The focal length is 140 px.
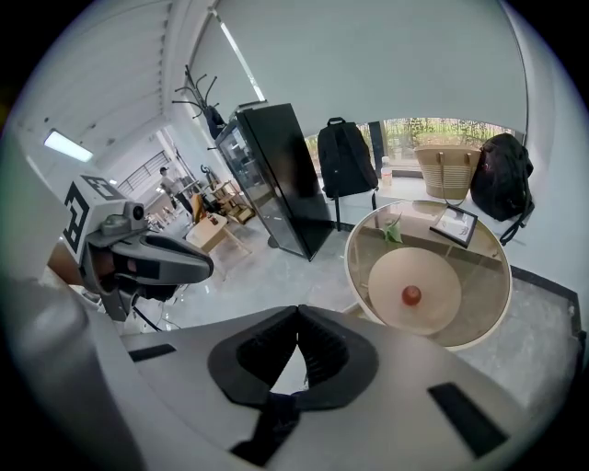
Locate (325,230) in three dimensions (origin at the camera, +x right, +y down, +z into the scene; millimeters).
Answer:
(266, -59, 1276)

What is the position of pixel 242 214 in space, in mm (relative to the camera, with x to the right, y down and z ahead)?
(-929, -380, 2297)

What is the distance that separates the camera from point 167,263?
0.104 meters

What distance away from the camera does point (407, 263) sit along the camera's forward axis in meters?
0.623

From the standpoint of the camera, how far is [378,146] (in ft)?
2.591

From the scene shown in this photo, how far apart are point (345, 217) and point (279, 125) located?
0.856 meters

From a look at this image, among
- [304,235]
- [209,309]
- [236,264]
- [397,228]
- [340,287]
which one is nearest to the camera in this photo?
[397,228]

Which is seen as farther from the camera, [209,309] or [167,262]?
[209,309]

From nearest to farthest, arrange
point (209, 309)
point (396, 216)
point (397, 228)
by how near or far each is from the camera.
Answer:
1. point (397, 228)
2. point (396, 216)
3. point (209, 309)

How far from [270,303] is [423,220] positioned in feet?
3.642

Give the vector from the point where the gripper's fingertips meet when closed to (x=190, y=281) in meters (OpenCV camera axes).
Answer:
(-0.104, -0.007, 0.016)

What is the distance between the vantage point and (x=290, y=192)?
867mm

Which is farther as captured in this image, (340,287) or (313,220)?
(313,220)

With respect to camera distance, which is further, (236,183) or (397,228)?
(236,183)

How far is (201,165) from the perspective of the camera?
242.4cm

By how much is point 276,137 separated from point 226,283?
1451 millimetres

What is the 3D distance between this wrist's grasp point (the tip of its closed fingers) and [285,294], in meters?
1.017

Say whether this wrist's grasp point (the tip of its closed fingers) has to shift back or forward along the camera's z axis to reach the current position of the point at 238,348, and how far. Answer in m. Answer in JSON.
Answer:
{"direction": "back", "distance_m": 0.053}

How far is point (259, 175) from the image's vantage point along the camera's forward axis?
76.3 cm

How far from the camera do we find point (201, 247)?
1.191 meters

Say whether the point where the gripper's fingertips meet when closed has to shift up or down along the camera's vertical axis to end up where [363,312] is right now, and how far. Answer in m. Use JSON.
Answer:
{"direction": "down", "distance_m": 0.339}

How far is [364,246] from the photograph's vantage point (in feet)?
1.873

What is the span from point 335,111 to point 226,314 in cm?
184.9

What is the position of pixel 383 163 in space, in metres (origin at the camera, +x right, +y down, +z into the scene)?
(0.554, -0.471, 0.750)

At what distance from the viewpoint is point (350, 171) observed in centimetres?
84.1

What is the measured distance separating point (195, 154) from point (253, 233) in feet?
7.970

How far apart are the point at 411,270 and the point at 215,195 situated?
3182 millimetres
